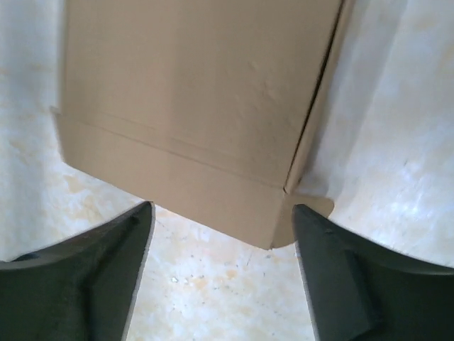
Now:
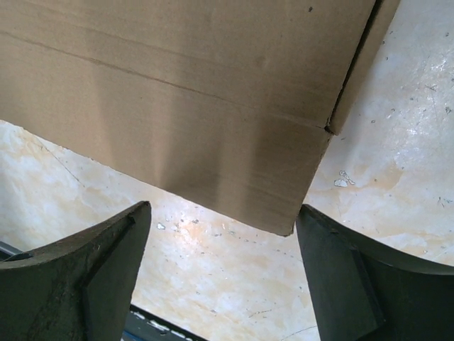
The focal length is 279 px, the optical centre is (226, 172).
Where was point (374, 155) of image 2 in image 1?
hidden
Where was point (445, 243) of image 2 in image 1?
hidden
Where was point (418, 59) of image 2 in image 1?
[332, 190]
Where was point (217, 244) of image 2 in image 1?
[215, 296]
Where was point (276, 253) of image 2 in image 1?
[256, 304]
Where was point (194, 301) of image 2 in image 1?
out of view
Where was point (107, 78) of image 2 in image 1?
[175, 187]
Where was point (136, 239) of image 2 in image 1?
on the gripper
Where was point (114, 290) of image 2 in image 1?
on the gripper
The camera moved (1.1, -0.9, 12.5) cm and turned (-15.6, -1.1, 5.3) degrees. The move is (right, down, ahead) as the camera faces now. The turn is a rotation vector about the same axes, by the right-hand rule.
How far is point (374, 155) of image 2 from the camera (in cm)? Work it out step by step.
In image 1: hidden, so can't triangulate
Depth by eye ≈ 16.4 cm
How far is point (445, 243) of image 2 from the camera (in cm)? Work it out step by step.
In image 1: hidden, so can't triangulate
Depth by eye ≈ 17.4 cm
